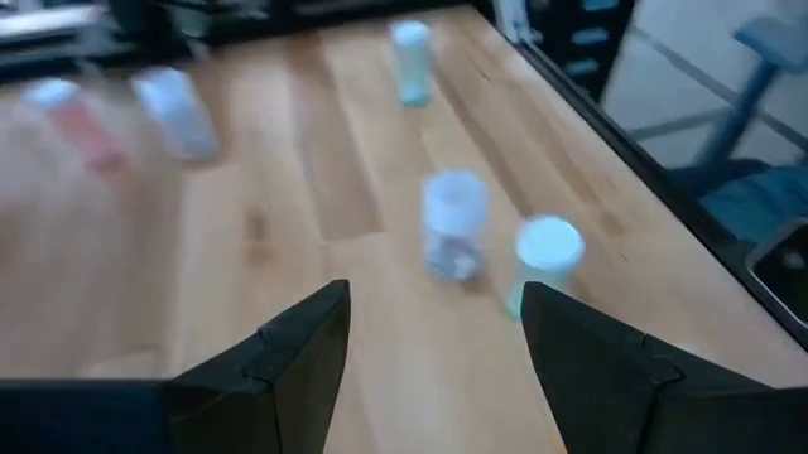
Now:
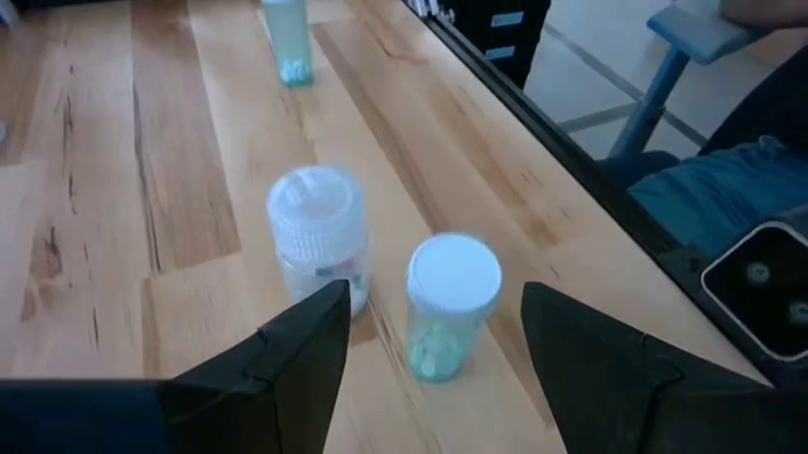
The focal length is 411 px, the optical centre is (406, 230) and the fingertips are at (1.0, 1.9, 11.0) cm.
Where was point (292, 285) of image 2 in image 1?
[431, 250]
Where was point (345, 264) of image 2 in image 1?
[471, 235]
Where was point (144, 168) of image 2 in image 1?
[308, 167]
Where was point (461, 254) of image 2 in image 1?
[555, 230]
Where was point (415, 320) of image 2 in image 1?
[519, 278]
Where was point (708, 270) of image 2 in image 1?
[758, 261]
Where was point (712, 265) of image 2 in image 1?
[760, 256]
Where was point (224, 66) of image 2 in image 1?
[356, 90]
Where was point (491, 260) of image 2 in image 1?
[576, 238]
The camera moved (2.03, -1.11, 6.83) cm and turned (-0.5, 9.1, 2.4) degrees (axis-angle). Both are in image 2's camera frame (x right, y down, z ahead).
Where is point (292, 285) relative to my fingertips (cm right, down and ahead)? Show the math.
Match in image 1: (431, 250)
Lens distortion: small
Corrected for the turn = (431, 250) rotated by (0.5, -9.1, -2.4) degrees = (366, 247)
Disparity in x = 366 - 292 = 74 px
Pixels from centre = 366 - 406 = -40 px
Depth = (focal length * move right - pixels from centre * move ahead) / disparity = (411 * 2.03 - (-40) * 6.83) / 74 = (834.33 - (-273.2)) / 74 = 1107.53 / 74 = 15.0 cm
Right of the camera = (x - centre x) * depth / focal length = (292 - 406) * 15.0 / 411 = -4.2 cm
Down from the camera = (y - centre y) * depth / focal length = (285 - 230) * 15.0 / 411 = 2.0 cm
From the fingertips = (right, down, depth) - fingertips = (-4.2, 2.0, 15.0) - (1.0, 1.9, 11.0) = (-5.2, 0.1, 4.0) cm
Would the fingertips close on that exact spot? no
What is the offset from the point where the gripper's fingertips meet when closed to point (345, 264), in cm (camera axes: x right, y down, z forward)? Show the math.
Match in image 1: (471, 235)
Lens distortion: small
Corrected for the turn = (471, 235) rotated by (0.5, -9.1, -2.4) degrees = (405, 230)
Disparity in x = 405 - 345 = 60 px
Pixels from centre = 405 - 406 = -1 px
Depth = (focal length * move right - pixels from centre * move ahead) / disparity = (411 * 2.03 - (-1) * 6.83) / 60 = (834.33 - (-6.83)) / 60 = 841.16 / 60 = 14.0 cm
Right of the camera = (x - centre x) * depth / focal length = (345 - 406) * 14.0 / 411 = -2.1 cm
Down from the camera = (y - centre y) * depth / focal length = (264 - 230) * 14.0 / 411 = 1.2 cm
From the fingertips = (right, down, depth) - fingertips = (-2.1, 1.2, 14.0) - (1.0, 1.9, 11.0) = (-3.1, -0.7, 3.0) cm
Would the fingertips close on that exact spot? no
